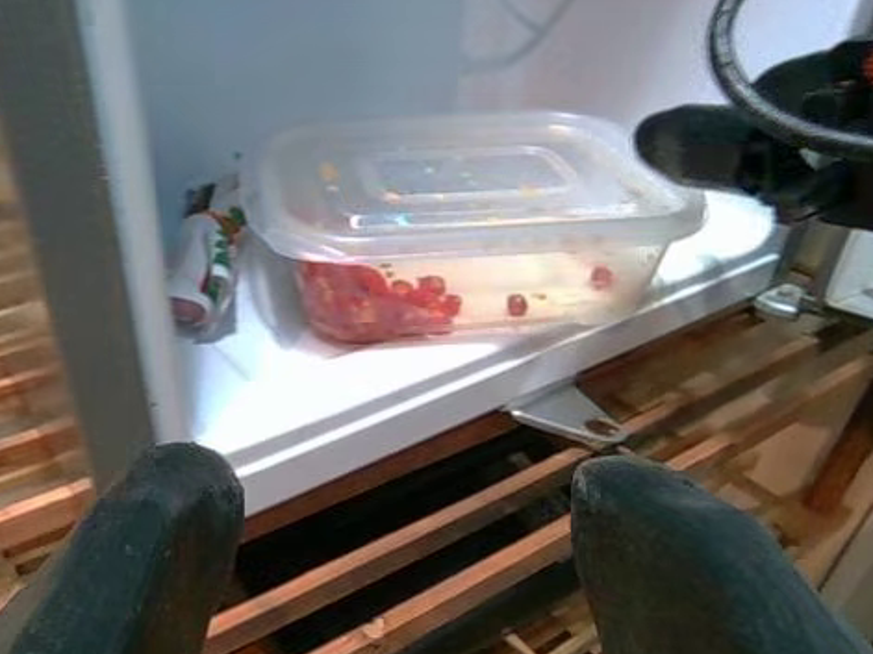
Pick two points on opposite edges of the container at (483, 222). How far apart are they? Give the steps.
Actual size: about 18.9 cm
Edges: (263, 240), (703, 206)
Apparent size = sqrt((703 - 263)^2 + (240 - 206)^2) = 441 px
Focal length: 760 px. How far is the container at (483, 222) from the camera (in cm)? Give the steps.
Distance from the camera = focal length * actual size / apparent size = 760 * 18.9 / 441 = 32.6 cm
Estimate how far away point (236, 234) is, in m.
0.360
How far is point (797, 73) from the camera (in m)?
0.241
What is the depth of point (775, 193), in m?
0.254
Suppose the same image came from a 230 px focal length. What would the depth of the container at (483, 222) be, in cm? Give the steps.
Distance from the camera = focal length * actual size / apparent size = 230 * 18.9 / 441 = 9.9 cm
